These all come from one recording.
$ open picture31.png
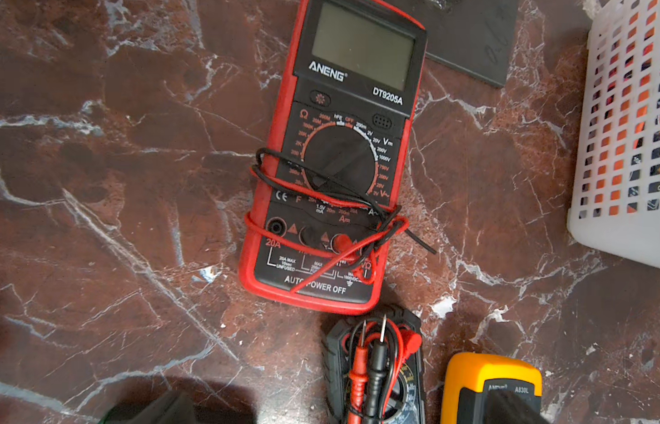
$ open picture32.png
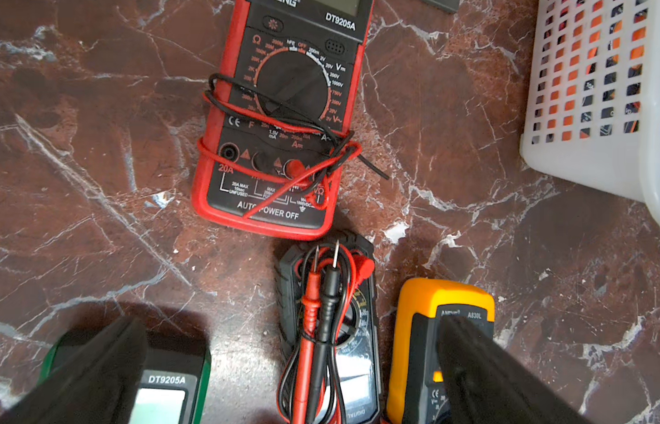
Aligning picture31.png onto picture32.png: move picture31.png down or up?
up
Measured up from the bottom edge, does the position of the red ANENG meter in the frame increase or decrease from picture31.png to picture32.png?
increase
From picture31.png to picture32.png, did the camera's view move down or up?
down
